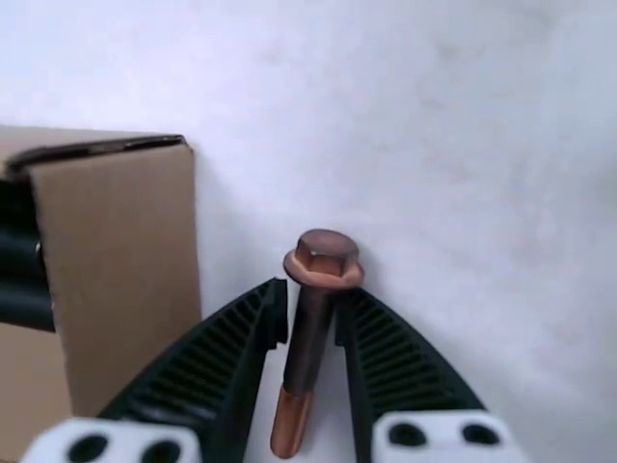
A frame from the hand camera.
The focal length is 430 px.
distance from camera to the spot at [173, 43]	5.2 inches.
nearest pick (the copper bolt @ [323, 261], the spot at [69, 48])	The copper bolt @ [323, 261].
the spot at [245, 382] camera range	3.9 inches.
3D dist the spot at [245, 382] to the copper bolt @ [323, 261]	1.4 inches.
